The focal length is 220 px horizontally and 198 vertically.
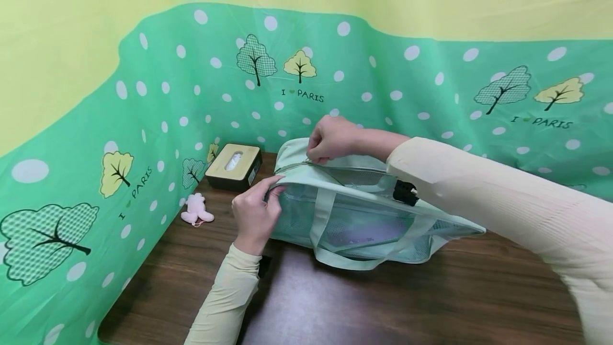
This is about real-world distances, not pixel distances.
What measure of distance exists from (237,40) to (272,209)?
43.5cm

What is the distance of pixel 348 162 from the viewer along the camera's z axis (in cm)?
42.0

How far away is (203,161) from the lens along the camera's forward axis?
2.285ft

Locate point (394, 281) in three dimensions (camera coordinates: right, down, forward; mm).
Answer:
(199, 250, 463)

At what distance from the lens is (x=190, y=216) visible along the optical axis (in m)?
0.570

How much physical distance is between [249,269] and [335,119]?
27.8 centimetres

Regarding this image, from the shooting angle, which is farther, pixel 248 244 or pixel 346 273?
pixel 346 273

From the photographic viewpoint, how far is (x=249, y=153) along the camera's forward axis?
0.679 meters

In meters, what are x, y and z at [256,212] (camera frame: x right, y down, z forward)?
(-0.062, 0.064, 0.328)

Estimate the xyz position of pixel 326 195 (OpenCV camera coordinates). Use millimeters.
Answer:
(43, 39, 345)

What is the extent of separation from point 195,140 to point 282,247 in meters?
0.405

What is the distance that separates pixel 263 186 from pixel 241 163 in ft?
1.082

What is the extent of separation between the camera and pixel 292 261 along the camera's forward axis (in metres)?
0.502

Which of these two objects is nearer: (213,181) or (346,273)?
(346,273)

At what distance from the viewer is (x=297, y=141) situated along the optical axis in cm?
42.6

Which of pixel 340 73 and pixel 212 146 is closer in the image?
pixel 340 73

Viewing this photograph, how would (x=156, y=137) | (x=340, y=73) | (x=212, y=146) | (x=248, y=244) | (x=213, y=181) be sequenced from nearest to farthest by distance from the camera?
1. (x=248, y=244)
2. (x=156, y=137)
3. (x=340, y=73)
4. (x=213, y=181)
5. (x=212, y=146)

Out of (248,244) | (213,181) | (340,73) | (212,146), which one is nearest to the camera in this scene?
(248,244)

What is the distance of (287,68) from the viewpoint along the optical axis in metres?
0.533

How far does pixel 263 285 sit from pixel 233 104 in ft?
1.736

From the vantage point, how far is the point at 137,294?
0.450 metres

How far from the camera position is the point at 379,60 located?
18.42 inches

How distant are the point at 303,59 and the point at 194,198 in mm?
477
